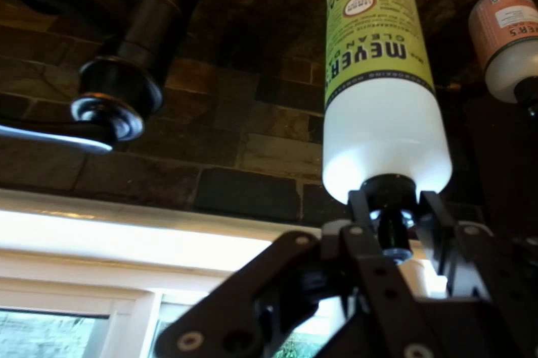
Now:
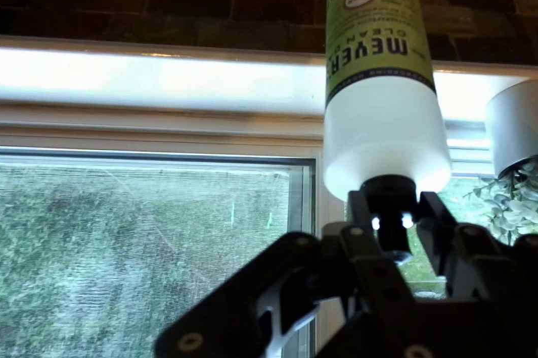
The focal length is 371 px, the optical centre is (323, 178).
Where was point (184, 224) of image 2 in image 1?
out of view
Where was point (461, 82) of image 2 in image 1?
hidden
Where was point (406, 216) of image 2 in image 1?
moved
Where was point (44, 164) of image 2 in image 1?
out of view
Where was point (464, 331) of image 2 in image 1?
on the gripper
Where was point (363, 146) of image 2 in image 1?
moved
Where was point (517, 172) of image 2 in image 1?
out of view
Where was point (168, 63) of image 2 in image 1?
out of view
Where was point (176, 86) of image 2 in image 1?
out of view
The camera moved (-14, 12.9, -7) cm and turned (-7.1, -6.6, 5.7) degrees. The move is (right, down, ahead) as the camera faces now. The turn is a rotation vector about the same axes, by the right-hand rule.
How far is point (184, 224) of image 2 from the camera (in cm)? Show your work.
Match in image 1: out of view, so can't triangulate
Estimated depth ≈ 46.5 cm
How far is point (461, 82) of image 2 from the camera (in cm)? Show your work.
Match in image 1: hidden, so can't triangulate
Estimated depth ≈ 40.8 cm
